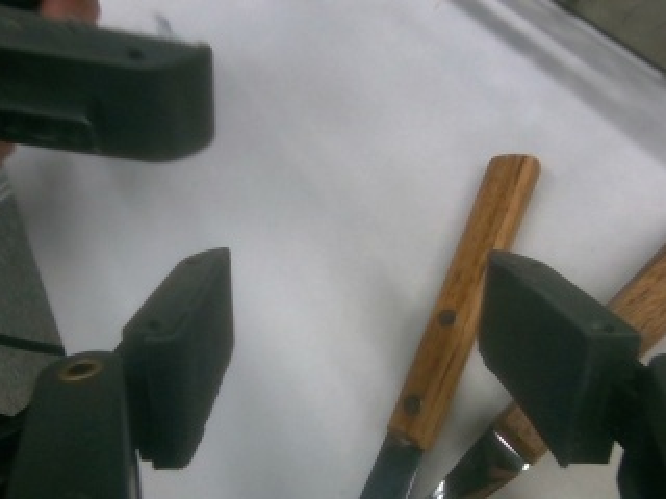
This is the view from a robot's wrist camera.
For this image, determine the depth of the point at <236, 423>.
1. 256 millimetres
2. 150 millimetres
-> 2
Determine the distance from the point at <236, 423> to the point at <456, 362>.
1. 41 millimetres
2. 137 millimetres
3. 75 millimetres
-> 3
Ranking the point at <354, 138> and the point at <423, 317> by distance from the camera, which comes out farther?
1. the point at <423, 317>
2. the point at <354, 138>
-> 2
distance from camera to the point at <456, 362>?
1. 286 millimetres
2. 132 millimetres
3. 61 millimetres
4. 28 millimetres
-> 2
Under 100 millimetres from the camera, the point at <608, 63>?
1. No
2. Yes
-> 1
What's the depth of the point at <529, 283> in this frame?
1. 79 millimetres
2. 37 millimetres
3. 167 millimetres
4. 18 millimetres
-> 1
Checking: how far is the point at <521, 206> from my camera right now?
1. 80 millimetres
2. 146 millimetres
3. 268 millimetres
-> 2
